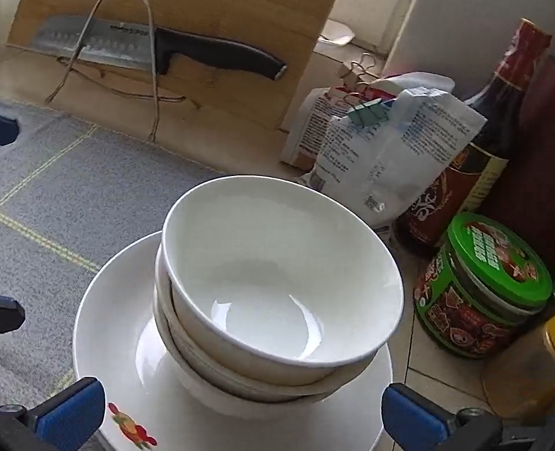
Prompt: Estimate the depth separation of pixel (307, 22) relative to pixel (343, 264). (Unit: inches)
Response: About 5.8 inches

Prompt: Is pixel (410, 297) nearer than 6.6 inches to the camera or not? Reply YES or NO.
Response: NO

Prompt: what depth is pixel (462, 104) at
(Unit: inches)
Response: About 12.5 inches

